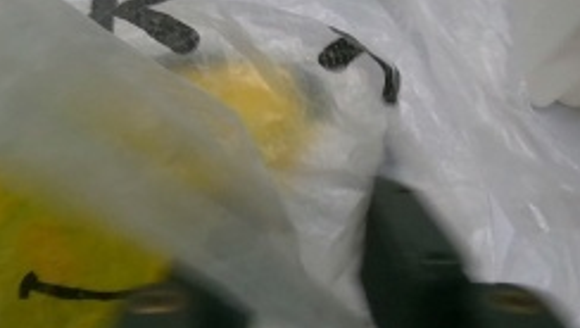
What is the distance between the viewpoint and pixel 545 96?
0.243 m

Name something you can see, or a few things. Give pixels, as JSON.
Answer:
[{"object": "inner white bag", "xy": [312, 141]}]

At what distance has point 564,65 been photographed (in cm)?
22.4

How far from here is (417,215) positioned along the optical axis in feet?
0.297

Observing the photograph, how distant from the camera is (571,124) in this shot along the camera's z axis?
252 millimetres

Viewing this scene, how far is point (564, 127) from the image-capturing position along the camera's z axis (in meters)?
0.250
